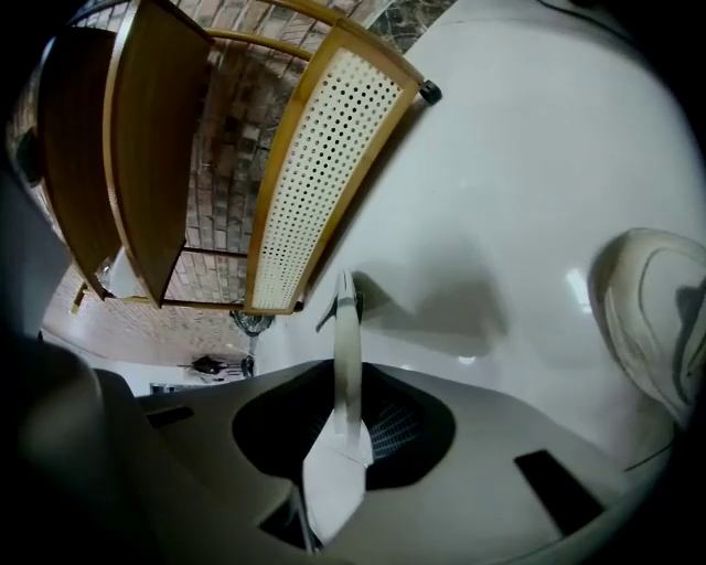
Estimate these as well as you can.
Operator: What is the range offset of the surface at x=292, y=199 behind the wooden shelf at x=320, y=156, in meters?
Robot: 0.035 meters.
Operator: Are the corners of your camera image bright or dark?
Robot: Dark, nearly black
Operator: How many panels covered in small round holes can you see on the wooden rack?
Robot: One panel
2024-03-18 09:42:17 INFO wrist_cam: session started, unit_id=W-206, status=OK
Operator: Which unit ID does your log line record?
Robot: W-206
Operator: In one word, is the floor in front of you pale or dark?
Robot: Pale
